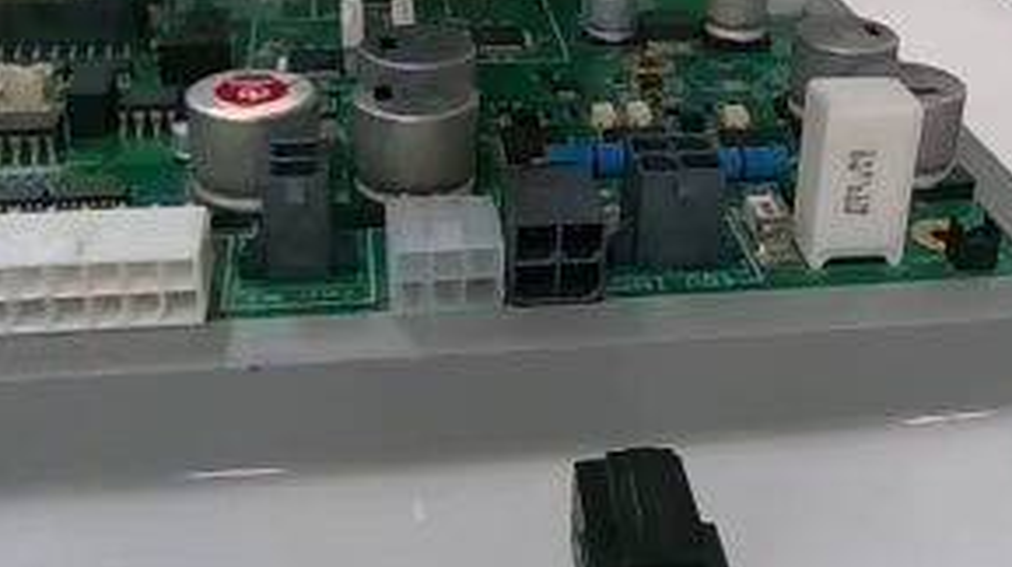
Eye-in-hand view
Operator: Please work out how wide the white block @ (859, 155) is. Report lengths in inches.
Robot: about 0.6 inches
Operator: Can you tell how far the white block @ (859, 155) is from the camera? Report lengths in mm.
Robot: about 183 millimeters
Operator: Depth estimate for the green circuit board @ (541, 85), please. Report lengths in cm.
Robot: about 24.2 centimeters
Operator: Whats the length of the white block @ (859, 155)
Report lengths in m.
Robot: about 0.024 meters
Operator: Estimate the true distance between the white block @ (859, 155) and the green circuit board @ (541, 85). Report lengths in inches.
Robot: about 3.1 inches
